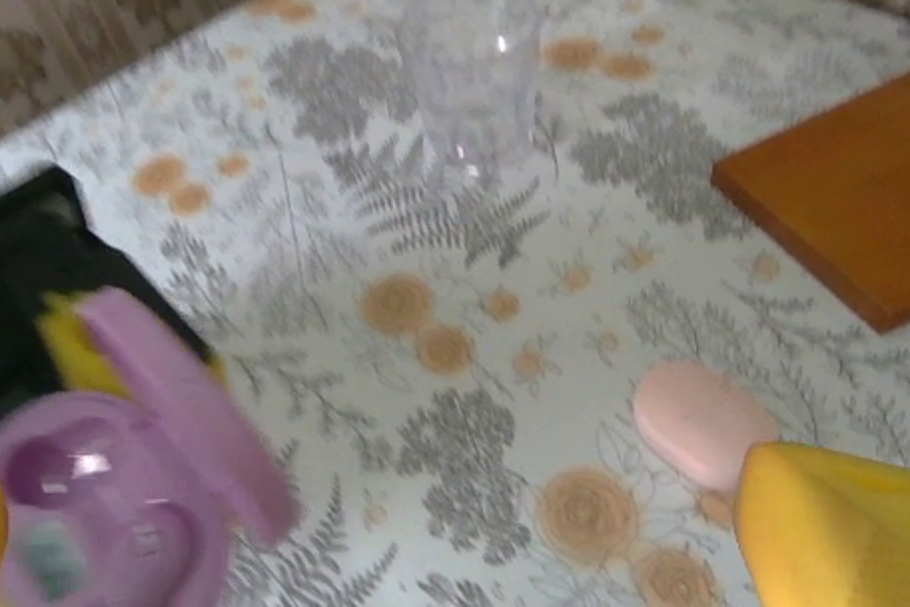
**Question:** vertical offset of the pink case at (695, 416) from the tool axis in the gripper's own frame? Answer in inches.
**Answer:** 6.0 inches down

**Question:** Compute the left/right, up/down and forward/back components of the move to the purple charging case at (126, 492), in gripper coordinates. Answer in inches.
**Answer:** 1.8 inches to the left, 1.7 inches down and 1.6 inches forward

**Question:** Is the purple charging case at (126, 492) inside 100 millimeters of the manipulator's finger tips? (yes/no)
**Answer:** Yes

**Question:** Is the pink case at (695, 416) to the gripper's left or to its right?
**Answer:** Right

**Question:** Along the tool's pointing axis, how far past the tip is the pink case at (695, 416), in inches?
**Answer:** 7.3 inches

